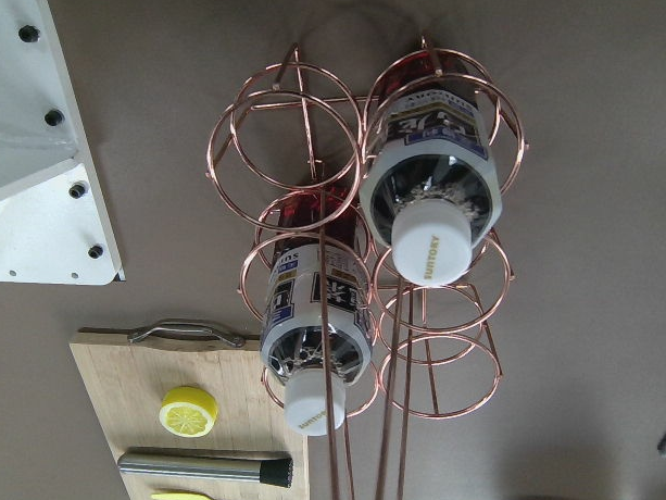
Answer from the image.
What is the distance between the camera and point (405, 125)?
about 272 millimeters
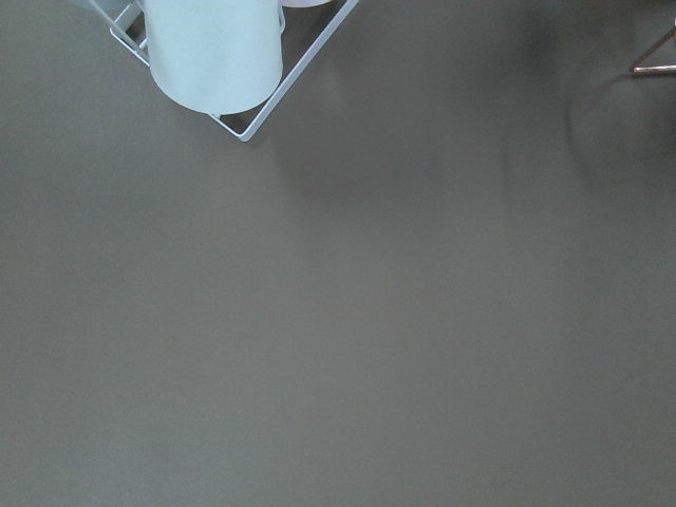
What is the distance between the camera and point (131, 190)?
about 378 millimeters
